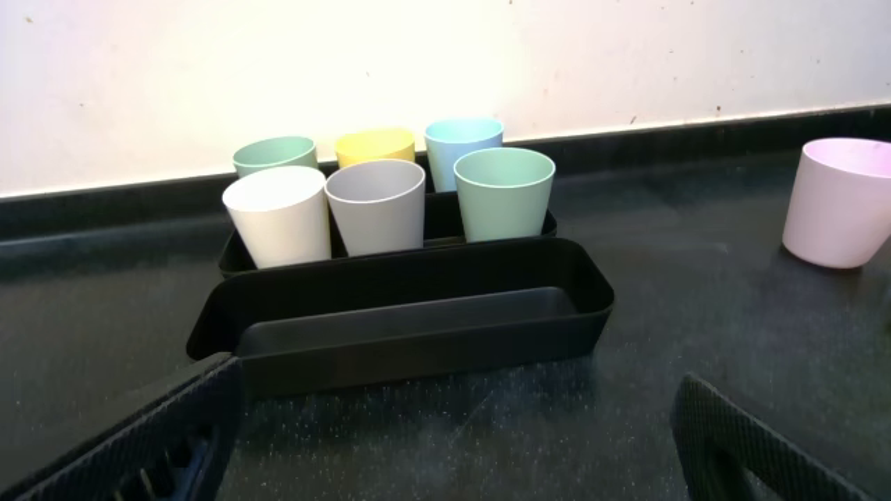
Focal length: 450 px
(1) Which sideways move, left or right, gets the gripper away from the black tray at (372, 319)?
Solution: right
(2) quick one: in the image, would the pink cup go down or up to get to the black tray at (372, 319)?
Solution: down
(3) To reach the pink cup, which way would the black tray at (372, 319) need to slide across the image, right or left?
Solution: right
(4) Would the fingertips undershoot the level of the pink cup were the gripper moved 20 cm forward along its axis? Return a boolean.
Solution: true
